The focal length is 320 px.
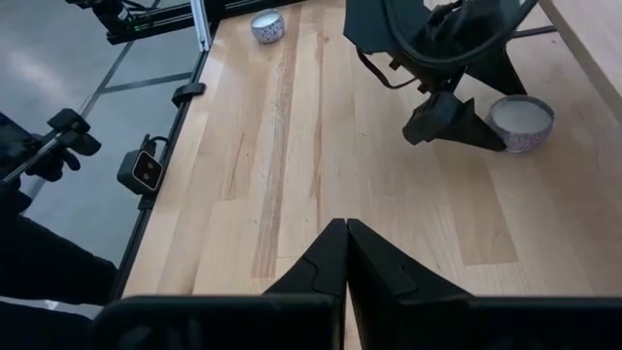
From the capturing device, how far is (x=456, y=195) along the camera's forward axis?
33.2cm

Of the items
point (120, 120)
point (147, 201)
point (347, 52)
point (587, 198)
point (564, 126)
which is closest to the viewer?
point (587, 198)

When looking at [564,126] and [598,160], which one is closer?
[598,160]

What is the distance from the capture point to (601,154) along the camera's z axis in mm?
320

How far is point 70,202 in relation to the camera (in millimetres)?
1734

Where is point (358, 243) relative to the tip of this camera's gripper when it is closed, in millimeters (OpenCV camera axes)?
(2, -1, -25)

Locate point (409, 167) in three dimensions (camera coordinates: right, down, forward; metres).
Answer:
(0.113, -0.011, 0.365)

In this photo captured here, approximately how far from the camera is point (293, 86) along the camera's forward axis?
19.61 inches

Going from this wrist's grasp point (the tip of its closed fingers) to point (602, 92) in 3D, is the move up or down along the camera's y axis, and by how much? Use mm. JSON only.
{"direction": "up", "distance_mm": 74}

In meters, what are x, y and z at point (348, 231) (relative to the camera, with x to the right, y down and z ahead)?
(0.011, 0.016, 0.093)

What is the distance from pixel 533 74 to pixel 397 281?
45.5cm

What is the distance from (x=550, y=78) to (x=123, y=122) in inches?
89.16

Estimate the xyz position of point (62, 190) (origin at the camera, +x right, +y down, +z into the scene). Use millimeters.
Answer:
(-1452, 72, 1807)

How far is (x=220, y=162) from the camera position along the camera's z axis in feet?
1.453

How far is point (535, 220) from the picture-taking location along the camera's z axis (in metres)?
0.299

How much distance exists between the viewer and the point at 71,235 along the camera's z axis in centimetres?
159.3

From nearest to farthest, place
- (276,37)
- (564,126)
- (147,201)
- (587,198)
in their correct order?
(587,198) < (564,126) < (147,201) < (276,37)

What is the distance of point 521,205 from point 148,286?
41.3 centimetres

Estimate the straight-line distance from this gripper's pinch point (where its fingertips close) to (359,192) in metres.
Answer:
0.257

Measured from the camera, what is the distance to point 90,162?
6.192ft

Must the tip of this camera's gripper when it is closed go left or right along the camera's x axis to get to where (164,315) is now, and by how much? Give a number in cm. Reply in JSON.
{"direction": "left", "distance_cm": 2.7}

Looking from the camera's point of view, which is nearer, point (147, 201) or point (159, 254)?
point (159, 254)

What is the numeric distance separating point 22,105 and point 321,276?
339.3cm

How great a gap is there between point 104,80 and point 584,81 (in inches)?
114.18

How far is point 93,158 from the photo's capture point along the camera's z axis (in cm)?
189.7

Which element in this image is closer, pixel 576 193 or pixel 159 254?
pixel 576 193

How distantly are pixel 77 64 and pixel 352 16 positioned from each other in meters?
3.284
